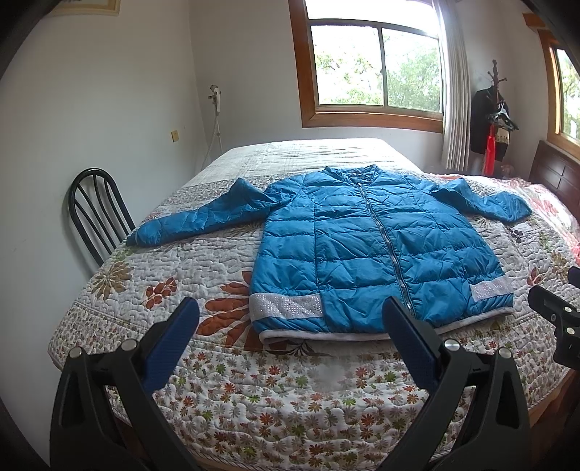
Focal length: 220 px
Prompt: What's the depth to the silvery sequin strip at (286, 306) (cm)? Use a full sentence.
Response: The silvery sequin strip at (286, 306) is at a depth of 27.8 centimetres.

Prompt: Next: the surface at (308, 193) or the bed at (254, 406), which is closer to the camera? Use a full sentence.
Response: Comparing the surface at (308, 193) and the bed at (254, 406), the smaller distance from the camera belongs to the bed at (254, 406).

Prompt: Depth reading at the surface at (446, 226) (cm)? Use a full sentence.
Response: The distance between the lens and the surface at (446, 226) is 37.5 centimetres.

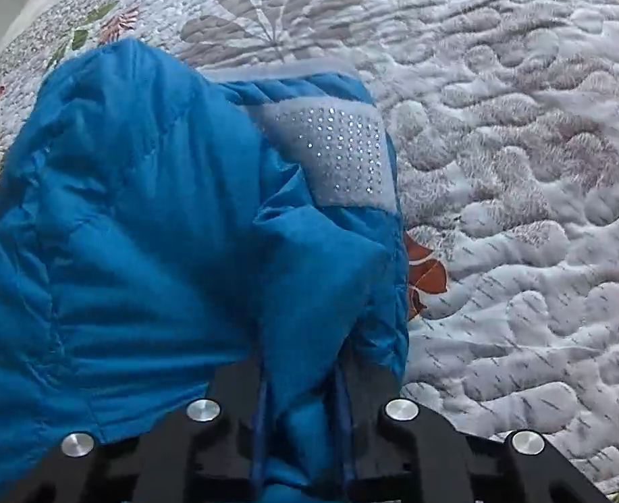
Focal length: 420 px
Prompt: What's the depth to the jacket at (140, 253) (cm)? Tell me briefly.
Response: The jacket at (140, 253) is at a depth of 11.2 centimetres.

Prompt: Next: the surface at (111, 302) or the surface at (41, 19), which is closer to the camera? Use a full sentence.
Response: Comparing the surface at (111, 302) and the surface at (41, 19), the smaller distance from the camera belongs to the surface at (111, 302).

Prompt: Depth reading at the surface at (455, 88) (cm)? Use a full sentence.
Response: The distance between the lens and the surface at (455, 88) is 18.3 centimetres.

